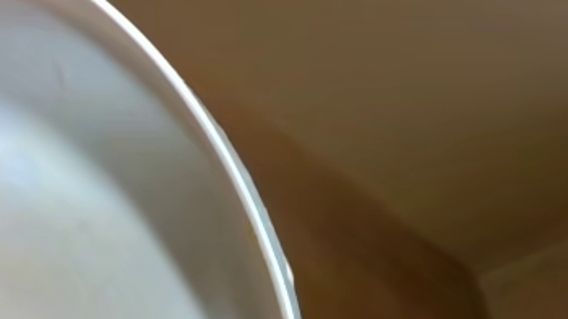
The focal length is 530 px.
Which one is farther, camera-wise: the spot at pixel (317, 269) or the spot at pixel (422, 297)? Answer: spot at pixel (422, 297)
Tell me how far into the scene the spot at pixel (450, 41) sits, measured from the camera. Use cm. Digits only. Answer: 55.2
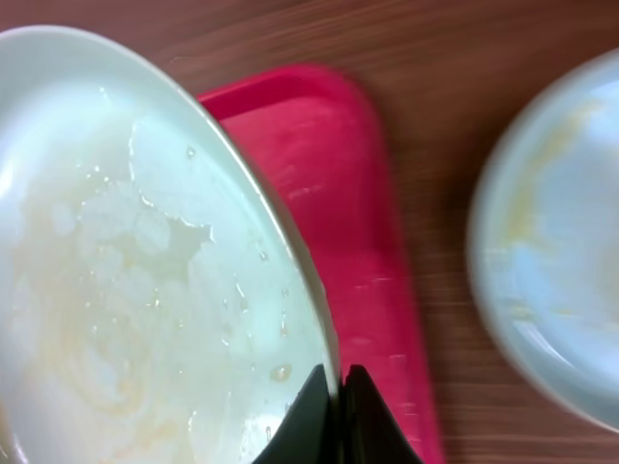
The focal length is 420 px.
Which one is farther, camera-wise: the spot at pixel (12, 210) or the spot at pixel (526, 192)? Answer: spot at pixel (526, 192)
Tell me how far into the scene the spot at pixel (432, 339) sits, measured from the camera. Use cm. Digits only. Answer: 23.7
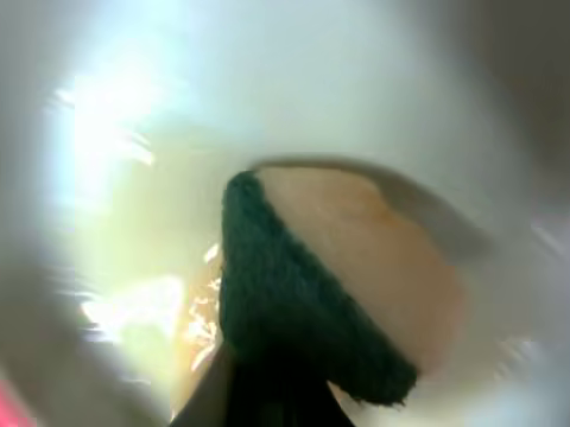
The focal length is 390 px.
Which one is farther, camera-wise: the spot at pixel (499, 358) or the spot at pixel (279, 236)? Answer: spot at pixel (499, 358)
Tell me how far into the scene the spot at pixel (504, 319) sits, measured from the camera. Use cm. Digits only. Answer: 9.8
